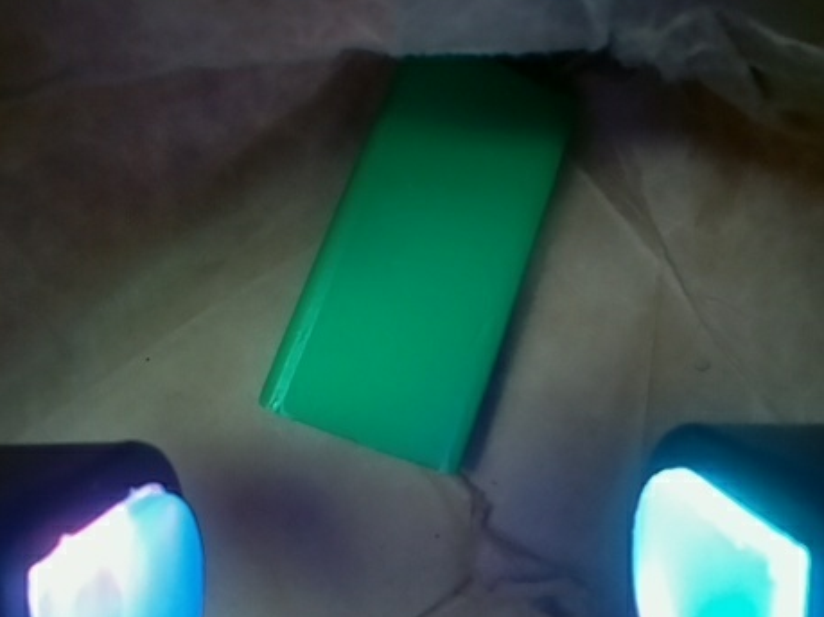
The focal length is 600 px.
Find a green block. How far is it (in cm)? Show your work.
Pixel: (383, 364)
Endpoints: (334, 219), (520, 286)
Apparent size = √((520 − 334)² + (286 − 219)²) = 198 px
Actual size ≈ 3.0 cm
Depth = focal length × actual size / apparent size = 600 × 3.0 / 198 = 9.1 cm
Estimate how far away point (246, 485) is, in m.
0.10
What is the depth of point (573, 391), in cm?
9.8
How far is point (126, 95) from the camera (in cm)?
9.5
